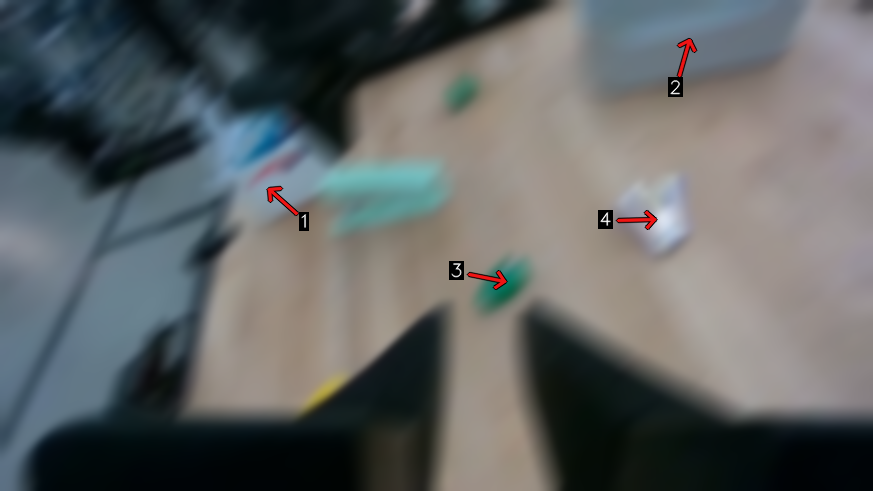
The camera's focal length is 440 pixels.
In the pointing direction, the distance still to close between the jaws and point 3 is 22.2 centimetres.
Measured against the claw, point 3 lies right.
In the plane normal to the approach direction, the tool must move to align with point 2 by 21.8 centimetres to the right and 9.3 centimetres up.
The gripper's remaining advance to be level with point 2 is 34.7 centimetres.
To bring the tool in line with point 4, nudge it right.
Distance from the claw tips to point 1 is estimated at 44.0 centimetres.
